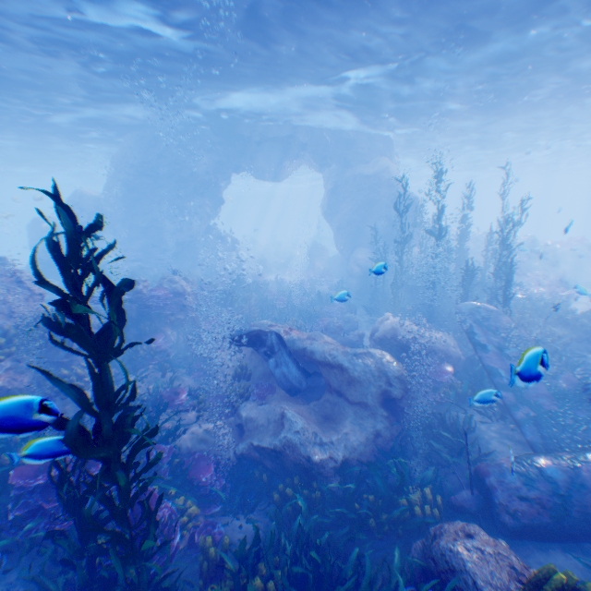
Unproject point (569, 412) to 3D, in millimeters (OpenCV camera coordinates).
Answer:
(7213, 3078, 7785)

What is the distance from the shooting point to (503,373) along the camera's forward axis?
891cm

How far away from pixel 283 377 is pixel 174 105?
1834 centimetres

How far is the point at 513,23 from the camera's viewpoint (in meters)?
11.0

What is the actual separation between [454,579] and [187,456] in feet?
20.7

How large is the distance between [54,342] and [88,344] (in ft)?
1.07

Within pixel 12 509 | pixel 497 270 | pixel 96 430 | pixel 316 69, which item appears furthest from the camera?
pixel 316 69

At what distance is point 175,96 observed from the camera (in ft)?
55.4

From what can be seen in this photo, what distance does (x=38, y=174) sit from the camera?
42625mm

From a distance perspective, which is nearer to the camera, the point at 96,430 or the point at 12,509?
the point at 96,430

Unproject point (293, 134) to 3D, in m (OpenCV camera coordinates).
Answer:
(-0.17, -12.01, 22.02)

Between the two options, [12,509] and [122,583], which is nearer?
[122,583]

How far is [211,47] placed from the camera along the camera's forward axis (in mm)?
12164

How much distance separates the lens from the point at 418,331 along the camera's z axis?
11000 millimetres

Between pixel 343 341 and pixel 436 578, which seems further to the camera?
pixel 343 341

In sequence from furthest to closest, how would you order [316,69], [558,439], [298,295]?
[298,295]
[316,69]
[558,439]

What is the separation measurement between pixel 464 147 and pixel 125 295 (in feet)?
121

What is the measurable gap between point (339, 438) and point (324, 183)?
79.5 feet

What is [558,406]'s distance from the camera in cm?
795

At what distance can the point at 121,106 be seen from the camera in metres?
18.2

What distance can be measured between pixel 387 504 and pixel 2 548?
743 centimetres

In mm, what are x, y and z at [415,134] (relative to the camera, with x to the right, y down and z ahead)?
(10345, -13940, 25562)

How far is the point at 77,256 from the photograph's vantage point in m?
3.12
